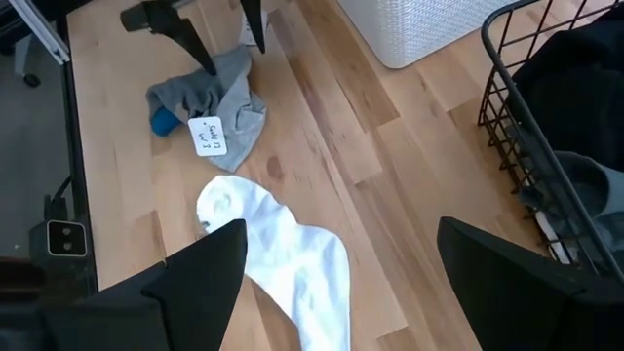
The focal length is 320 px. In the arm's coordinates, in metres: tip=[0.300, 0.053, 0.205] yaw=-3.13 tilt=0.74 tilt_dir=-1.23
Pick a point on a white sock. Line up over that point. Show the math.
White sock: at (297, 263)
Going straight down, the gripper lands at: (393, 267)
Offset right in the picture ≈ -0.092 m
Offset up in the picture ≈ 0.004 m
Picture right, in the arm's axes = (cos(yaw), sin(yaw)) = (cos(-3.13), sin(-3.13)) = (-1.000, -0.012)
Picture up, in the arm's axes = (-sin(yaw), cos(yaw)) = (0.012, -1.000)
Move = offset right × picture right + offset up × picture up = -0.092 × (-1.000, -0.012) + 0.004 × (0.012, -1.000) = (0.092, -0.003) m
Goal = tip + move = (0.300, 0.053) + (0.092, -0.003) = (0.392, 0.050) m
Distance to move = √(0.092² + (-0.003)²) = 0.092 m
Lined up already (within 0.02 m)? 0.092 ≥ 0.02, so no
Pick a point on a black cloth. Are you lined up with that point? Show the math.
Black cloth: at (568, 81)
Going straight down, the gripper lands at: (393, 267)
Offset right in the picture ≈ 0.139 m
Offset up in the picture ≈ 0.120 m
Picture right, in the arm's axes = (cos(yaw), sin(yaw)) = (cos(-3.13), sin(-3.13)) = (-1.000, -0.012)
Picture up, in the arm's axes = (-sin(yaw), cos(yaw)) = (0.012, -1.000)
Move = offset right × picture right + offset up × picture up = 0.139 × (-1.000, -0.012) + 0.120 × (0.012, -1.000) = (-0.138, -0.122) m
Goal = tip + move = (0.300, 0.053) + (-0.138, -0.122) = (0.162, -0.069) m
Distance to move = √((-0.138)² + (-0.122)²) = 0.184 m
Lined up (within 0.02 m)? 0.184 ≥ 0.02, so no
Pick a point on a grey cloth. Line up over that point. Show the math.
Grey cloth: at (209, 96)
Going straight down, the gripper lands at: (393, 267)
Offset right in the picture ≈ -0.195 m
Offset up in the picture ≈ 0.195 m
Picture right, in the arm's axes = (cos(yaw), sin(yaw)) = (cos(-3.13), sin(-3.13)) = (-1.000, -0.012)
Picture up, in the arm's axes = (-sin(yaw), cos(yaw)) = (0.012, -1.000)
Move = offset right × picture right + offset up × picture up = -0.195 × (-1.000, -0.012) + 0.195 × (0.012, -1.000) = (0.197, -0.193) m
Goal = tip + move = (0.300, 0.053) + (0.197, -0.193) = (0.497, -0.140) m
Distance to move = √(0.197² + (-0.193)²) = 0.276 m
Lined up already (within 0.02 m)? 0.276 ≥ 0.02, so no
